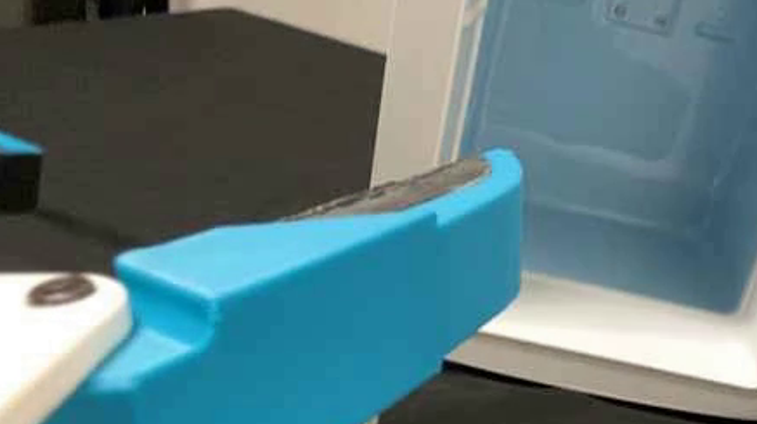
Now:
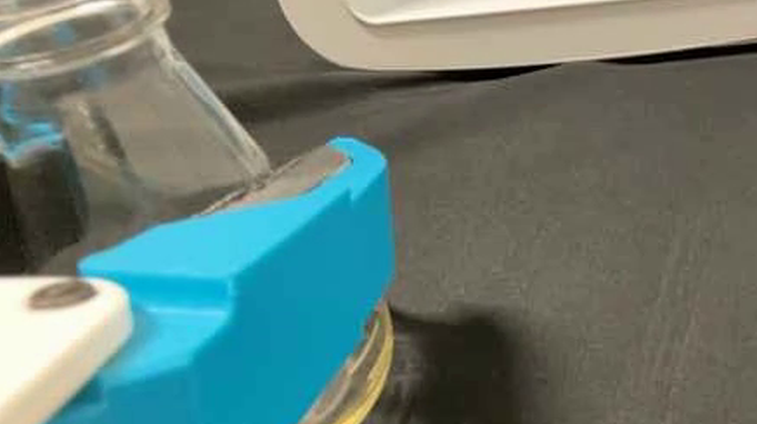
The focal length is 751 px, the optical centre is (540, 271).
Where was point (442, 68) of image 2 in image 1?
[466, 360]
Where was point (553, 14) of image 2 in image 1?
[565, 352]
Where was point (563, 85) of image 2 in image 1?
[558, 409]
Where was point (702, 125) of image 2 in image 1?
out of view
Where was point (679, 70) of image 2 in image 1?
out of view
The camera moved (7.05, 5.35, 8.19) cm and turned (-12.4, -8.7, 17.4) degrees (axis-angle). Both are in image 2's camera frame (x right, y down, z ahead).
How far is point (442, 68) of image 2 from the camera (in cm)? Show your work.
Match in image 1: (466, 360)
Lens distortion: small
Without the rotation = (466, 360) rotated by (12.4, 8.7, -17.4) degrees = (584, 200)
Shift in x = 584 - 442 = 142 px
Pixels from centre = 584 - 540 = 44 px
Depth = (focal length * move right - pixels from centre * move ahead) / shift = (751 * 7.05 - 44 * 8.19) / 142 = (5294.55 - 360.36) / 142 = 4934.19 / 142 = 34.7 cm
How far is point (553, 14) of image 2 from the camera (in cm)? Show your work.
Match in image 1: (565, 352)
Lens distortion: small
Without the rotation = (565, 352) rotated by (12.4, 8.7, -17.4) degrees = (678, 162)
Shift in y = 162 - 14 = 148 px
Pixels from centre = 162 - 271 = -109 px
Depth = (focal length * move down - pixels from centre * move ahead) / shift = (751 * 5.35 - (-109) * 8.19) / 148 = (4017.85 - (-892.71)) / 148 = 4910.56 / 148 = 33.2 cm
